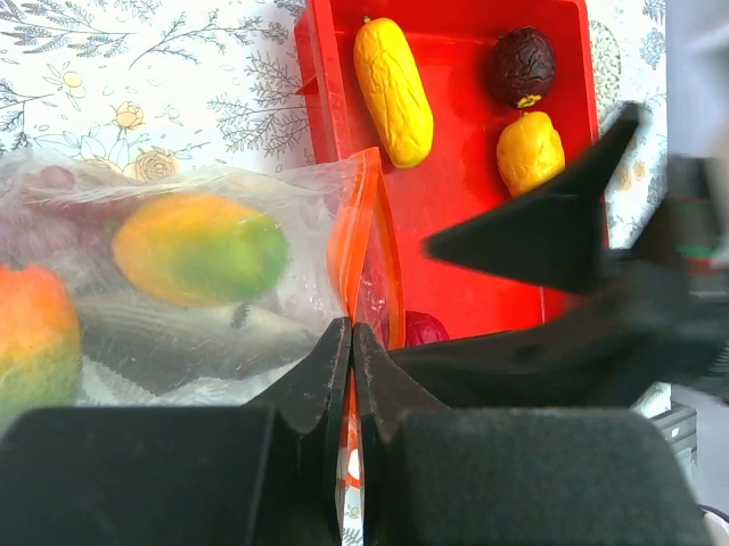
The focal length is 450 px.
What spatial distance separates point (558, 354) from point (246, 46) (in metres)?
0.329

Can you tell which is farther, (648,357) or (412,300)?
(412,300)

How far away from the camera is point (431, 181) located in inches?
16.93

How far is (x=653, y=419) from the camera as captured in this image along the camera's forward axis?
64.7 centimetres

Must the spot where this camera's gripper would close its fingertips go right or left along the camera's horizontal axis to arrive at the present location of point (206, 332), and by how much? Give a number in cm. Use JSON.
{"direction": "left", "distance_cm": 9.4}

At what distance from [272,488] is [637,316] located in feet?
0.355

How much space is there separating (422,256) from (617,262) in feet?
0.809

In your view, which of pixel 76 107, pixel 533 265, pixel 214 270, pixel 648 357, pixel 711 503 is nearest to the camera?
pixel 648 357

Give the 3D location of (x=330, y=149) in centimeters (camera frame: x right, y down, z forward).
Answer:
(-1.7, -8.8, 30.8)

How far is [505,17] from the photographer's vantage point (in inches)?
16.23

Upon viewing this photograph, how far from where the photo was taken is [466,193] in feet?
1.484

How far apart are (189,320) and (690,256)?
0.846 feet

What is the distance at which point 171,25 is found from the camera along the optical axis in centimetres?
31.8

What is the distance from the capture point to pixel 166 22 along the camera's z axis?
31.7cm

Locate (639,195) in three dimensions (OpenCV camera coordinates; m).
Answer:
(0.390, -0.113, 0.607)

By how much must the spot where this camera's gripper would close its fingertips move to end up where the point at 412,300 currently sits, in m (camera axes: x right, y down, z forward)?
(0.056, 0.004, 0.274)

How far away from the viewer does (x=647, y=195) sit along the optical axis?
2.024 ft

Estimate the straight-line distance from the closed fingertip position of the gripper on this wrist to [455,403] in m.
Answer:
0.058

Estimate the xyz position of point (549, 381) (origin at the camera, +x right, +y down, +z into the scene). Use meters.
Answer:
(0.062, 0.033, 0.142)

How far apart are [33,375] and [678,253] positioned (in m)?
0.290

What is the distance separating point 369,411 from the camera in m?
0.074

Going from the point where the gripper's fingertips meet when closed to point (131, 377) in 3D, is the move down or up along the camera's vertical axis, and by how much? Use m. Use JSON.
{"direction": "down", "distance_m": 0.050}

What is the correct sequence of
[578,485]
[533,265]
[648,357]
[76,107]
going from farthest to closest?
[76,107]
[533,265]
[648,357]
[578,485]

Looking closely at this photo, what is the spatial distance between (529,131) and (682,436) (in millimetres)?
581

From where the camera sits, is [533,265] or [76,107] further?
[76,107]

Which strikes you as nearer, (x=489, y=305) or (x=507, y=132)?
(x=507, y=132)

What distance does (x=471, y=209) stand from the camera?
0.455m
